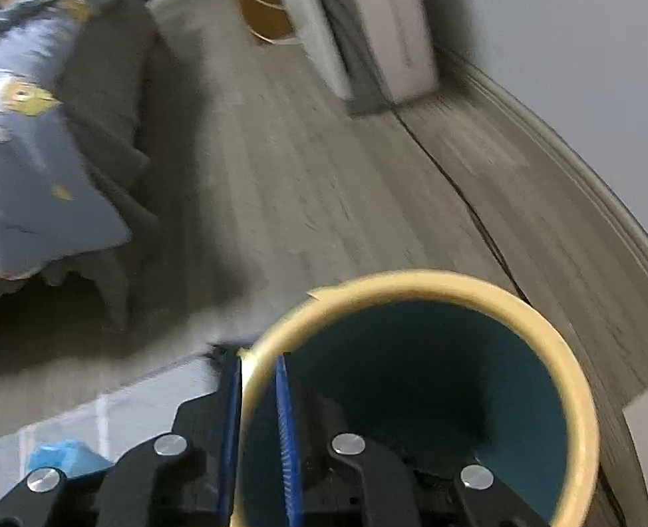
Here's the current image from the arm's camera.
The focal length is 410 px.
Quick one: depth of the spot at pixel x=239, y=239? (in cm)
75.8
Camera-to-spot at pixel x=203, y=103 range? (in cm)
115.2
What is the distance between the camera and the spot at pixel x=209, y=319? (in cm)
66.6
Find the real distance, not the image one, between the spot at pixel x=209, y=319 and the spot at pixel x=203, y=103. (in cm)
78.4
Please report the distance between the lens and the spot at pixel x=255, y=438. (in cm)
28.4
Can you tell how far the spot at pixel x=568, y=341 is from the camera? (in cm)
48.0
